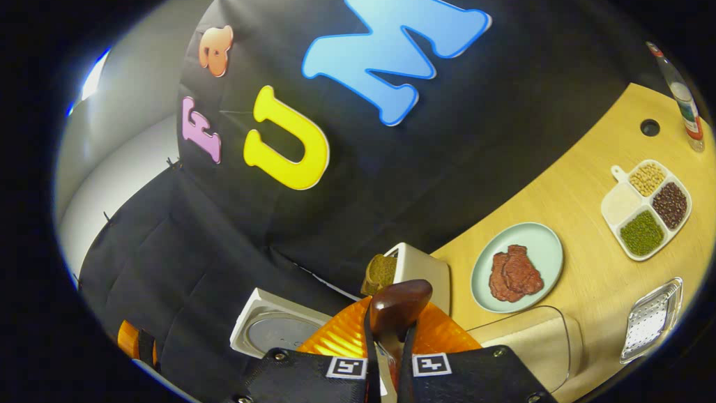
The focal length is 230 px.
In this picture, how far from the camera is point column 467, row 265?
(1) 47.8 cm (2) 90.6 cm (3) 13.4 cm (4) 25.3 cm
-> (1)
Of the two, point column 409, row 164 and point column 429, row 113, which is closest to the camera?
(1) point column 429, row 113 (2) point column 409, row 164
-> (1)
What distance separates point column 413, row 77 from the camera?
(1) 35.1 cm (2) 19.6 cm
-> (1)
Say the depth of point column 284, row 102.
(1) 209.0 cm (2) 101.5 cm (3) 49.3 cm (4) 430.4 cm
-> (3)
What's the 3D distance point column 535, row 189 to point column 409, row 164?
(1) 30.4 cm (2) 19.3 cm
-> (1)
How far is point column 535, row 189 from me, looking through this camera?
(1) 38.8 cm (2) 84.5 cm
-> (1)
